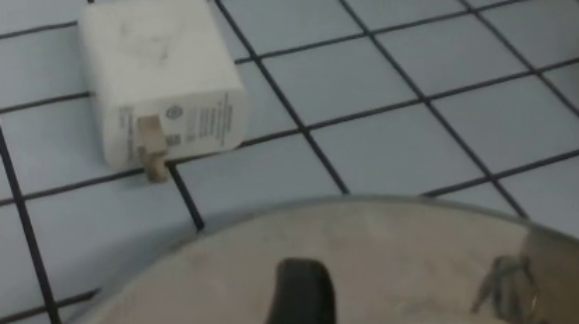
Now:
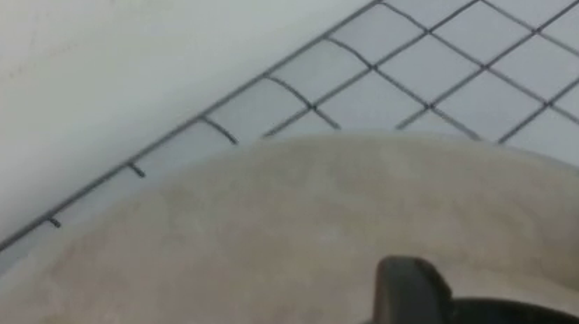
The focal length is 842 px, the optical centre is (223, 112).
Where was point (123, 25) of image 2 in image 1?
out of view
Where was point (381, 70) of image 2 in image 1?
out of view
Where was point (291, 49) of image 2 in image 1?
out of view
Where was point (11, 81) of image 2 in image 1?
out of view
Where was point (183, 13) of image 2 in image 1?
out of view
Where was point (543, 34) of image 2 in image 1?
out of view
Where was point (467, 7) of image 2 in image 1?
out of view
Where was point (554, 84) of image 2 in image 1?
out of view
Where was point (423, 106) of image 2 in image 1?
out of view
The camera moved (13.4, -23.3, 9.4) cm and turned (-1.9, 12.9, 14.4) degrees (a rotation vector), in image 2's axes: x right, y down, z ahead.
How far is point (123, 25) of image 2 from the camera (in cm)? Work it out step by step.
Match in image 1: out of view, so can't triangulate
Depth ≈ 37.1 cm
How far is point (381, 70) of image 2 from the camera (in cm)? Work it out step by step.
Match in image 1: out of view, so can't triangulate
Depth ≈ 47.8 cm
